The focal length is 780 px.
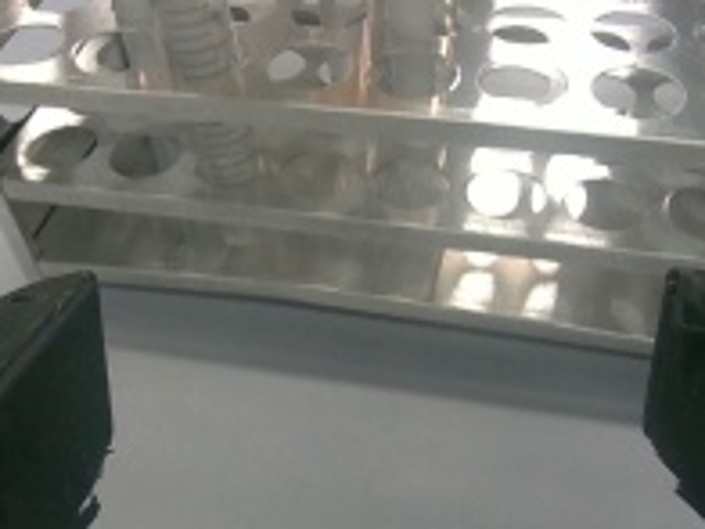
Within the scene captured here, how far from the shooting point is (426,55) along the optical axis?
18.0cm

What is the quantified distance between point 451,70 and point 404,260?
0.055m

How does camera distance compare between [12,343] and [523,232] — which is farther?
[523,232]

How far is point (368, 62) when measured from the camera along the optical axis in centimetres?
17.8

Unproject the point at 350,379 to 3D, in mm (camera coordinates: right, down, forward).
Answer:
(-1, 31, 207)

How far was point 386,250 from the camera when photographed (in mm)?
213

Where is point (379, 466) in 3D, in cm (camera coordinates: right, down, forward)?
(0.6, 4.9, 18.9)

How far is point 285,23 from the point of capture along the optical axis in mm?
190

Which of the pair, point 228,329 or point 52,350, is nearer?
point 52,350

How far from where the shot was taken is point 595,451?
191 millimetres

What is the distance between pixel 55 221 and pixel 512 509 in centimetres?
15.0

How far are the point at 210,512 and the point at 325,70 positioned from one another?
10.5 cm

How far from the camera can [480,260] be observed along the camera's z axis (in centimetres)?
20.9

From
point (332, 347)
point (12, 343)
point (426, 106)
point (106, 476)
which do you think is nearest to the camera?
point (12, 343)

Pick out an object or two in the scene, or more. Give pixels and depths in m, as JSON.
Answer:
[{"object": "metal rack", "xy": [516, 131], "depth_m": 0.163}]

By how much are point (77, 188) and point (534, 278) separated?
0.119m

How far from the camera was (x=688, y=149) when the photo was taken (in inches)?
6.23

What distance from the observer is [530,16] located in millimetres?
191
